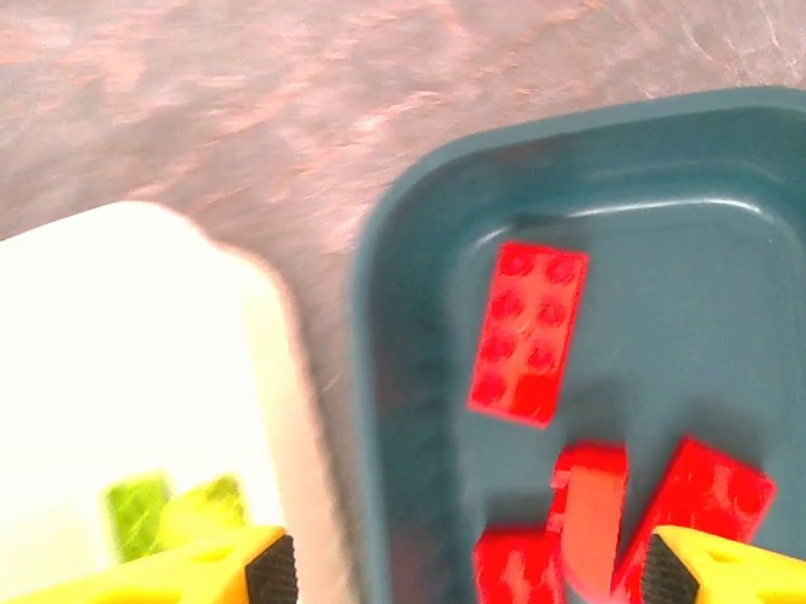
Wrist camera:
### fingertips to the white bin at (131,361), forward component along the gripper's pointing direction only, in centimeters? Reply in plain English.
The approach depth from the fingertips to the white bin at (131,361) is about 18.0 cm.

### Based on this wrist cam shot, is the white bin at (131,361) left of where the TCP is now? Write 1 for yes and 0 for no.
1

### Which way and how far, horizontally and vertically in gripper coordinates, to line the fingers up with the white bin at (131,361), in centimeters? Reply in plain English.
In the gripper frame, pointing the fingers straight at the white bin at (131,361) calls for a shift of 16.9 cm to the left and 6.0 cm down.

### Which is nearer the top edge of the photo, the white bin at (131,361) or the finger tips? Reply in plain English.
The white bin at (131,361) is nearer the top of the photo than the finger tips.

